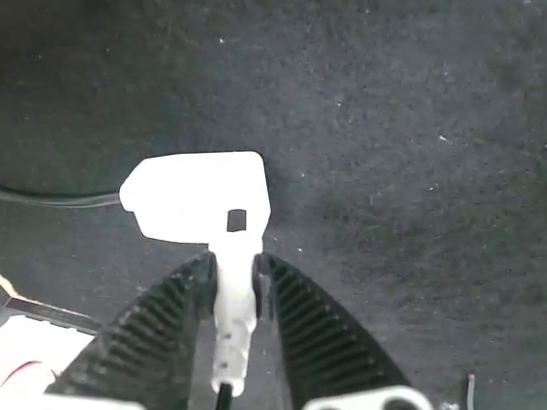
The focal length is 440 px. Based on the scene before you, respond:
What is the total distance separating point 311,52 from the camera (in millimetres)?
141

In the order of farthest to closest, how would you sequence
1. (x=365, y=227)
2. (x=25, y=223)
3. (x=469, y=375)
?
(x=469, y=375) > (x=25, y=223) > (x=365, y=227)

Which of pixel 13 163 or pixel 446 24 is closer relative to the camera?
pixel 446 24

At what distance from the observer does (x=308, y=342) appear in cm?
9.6

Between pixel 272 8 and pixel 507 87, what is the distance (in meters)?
0.076

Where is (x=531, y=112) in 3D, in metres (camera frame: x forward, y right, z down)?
(0.142, 0.081, -0.029)

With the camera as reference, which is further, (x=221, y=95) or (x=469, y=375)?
(x=469, y=375)

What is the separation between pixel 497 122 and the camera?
0.478ft

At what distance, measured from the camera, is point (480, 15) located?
0.421ft

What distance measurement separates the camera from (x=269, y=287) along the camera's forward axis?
0.390ft

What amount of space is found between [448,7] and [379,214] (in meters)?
0.075

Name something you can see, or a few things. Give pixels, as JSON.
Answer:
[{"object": "white plug", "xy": [200, 197]}]

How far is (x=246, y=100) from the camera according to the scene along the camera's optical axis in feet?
0.500

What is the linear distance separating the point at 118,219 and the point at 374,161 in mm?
111

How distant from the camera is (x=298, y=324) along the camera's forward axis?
102 millimetres

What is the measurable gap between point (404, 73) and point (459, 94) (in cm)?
1.9

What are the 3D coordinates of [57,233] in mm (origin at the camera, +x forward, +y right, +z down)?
(202, -100, 13)

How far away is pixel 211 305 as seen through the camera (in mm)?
124
